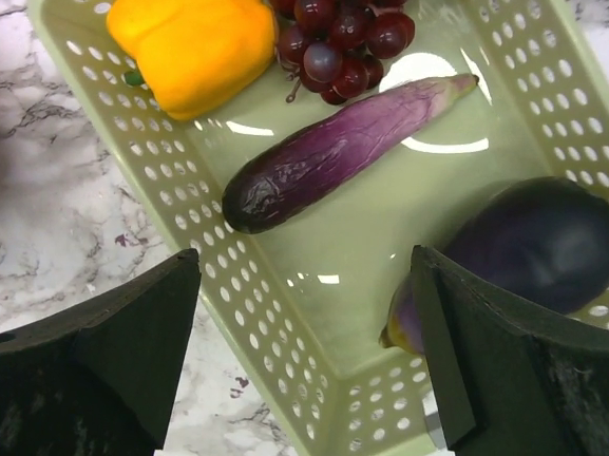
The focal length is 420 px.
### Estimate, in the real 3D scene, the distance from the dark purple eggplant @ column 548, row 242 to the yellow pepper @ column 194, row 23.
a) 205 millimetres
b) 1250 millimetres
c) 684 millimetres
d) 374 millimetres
a

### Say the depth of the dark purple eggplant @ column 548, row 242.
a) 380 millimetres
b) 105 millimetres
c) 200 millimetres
c

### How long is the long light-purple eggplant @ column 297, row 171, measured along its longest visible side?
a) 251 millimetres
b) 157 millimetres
b

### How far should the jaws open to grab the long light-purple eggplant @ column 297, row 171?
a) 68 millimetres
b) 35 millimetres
b

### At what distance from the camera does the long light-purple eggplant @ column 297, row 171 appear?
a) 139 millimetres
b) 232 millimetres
b

